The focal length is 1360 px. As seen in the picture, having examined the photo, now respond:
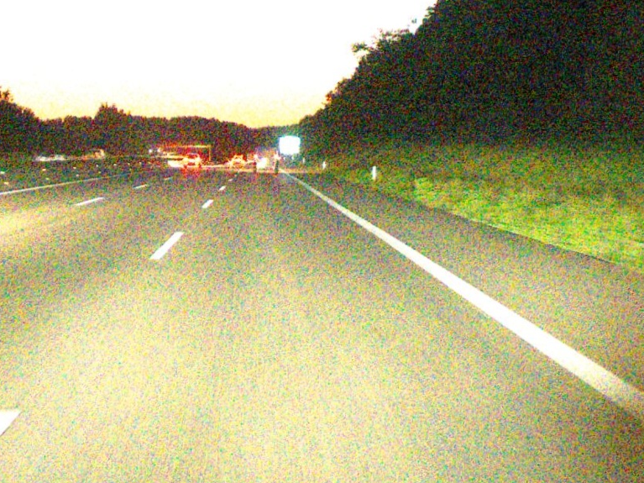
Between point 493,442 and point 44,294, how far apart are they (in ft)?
26.2

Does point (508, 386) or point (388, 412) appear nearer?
point (388, 412)

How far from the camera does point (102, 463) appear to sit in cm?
674

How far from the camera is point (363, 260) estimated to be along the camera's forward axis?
19.6 metres

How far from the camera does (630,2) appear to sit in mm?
77988

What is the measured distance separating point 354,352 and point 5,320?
349 centimetres

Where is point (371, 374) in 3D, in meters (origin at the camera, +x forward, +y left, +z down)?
(9.58, -0.35, 0.88)

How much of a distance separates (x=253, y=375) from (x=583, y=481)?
333cm

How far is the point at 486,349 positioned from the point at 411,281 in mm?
5654

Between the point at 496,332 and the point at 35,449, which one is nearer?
the point at 35,449

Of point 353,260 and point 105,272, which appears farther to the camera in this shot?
point 353,260

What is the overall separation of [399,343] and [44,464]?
4.92 meters

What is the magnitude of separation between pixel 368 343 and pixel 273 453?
4.13 metres

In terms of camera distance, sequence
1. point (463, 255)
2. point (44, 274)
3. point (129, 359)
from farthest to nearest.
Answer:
point (463, 255) → point (44, 274) → point (129, 359)

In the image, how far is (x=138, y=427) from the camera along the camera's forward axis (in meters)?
7.61

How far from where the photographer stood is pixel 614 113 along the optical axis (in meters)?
43.0

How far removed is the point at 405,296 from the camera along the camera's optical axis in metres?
14.9

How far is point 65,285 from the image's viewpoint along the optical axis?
50.8 feet

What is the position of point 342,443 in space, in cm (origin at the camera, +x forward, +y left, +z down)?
(728, -11, 102)

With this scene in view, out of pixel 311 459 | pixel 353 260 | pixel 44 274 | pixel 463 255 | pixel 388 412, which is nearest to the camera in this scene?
pixel 311 459

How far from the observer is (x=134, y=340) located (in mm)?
11031

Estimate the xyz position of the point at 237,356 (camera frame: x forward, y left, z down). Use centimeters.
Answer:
(1029, 64, 82)

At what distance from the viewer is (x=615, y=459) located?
23.2 feet
